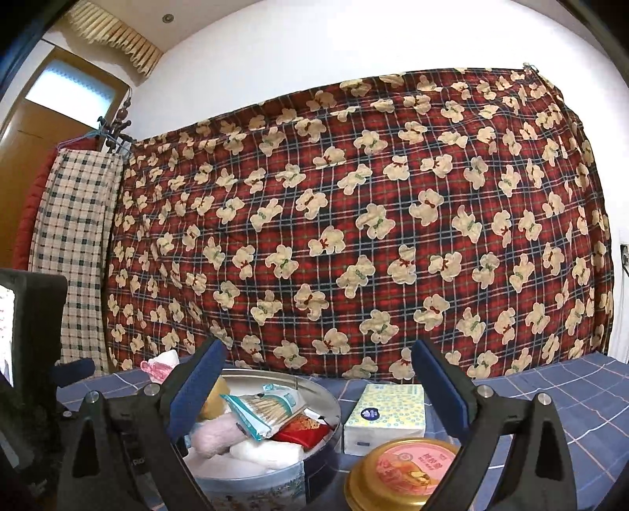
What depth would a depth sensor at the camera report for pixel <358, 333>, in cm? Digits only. 47.0
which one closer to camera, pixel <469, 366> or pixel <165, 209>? pixel <469, 366>
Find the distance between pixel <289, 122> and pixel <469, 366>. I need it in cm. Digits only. 71.2
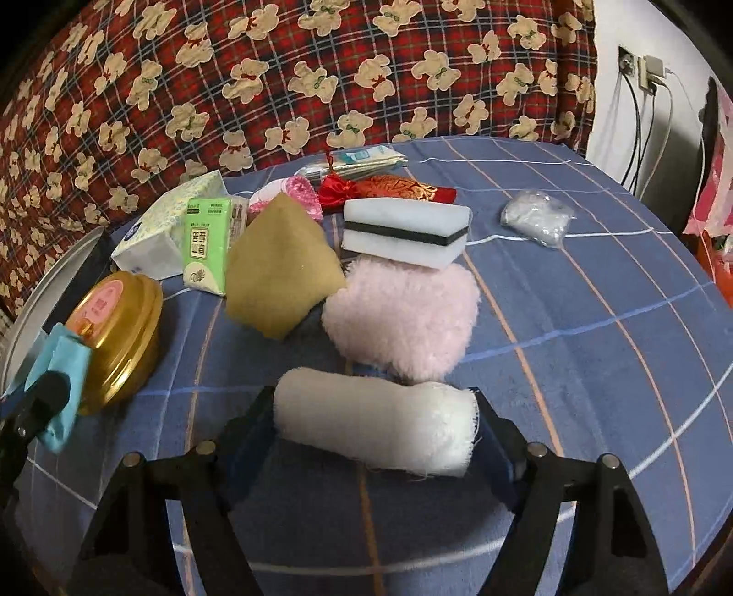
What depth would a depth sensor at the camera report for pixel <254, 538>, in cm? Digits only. 8.9
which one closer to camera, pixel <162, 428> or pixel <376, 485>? pixel <376, 485>
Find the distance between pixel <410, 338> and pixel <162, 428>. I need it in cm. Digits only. 15.2
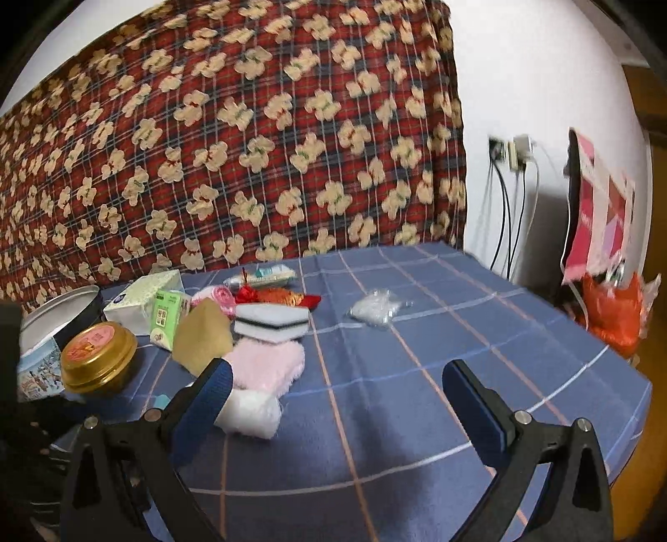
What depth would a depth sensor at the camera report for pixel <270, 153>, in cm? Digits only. 46.3
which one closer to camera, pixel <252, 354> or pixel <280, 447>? pixel <280, 447>
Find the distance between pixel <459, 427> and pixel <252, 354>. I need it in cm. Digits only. 18.6
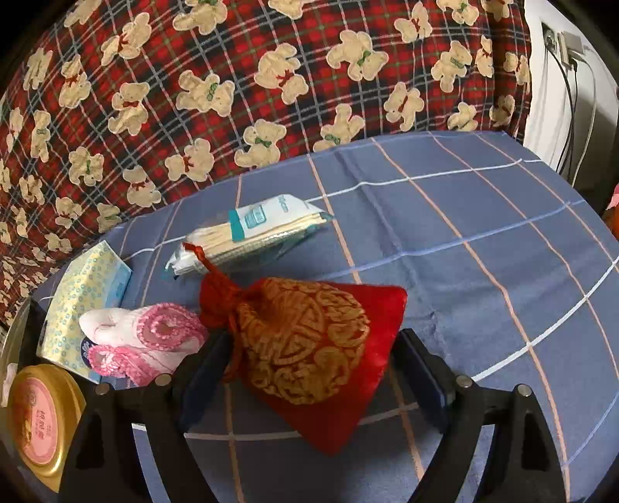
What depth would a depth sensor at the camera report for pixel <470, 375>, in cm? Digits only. 9.5
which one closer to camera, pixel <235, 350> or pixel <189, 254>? pixel <235, 350>
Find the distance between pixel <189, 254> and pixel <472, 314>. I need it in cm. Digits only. 18.2
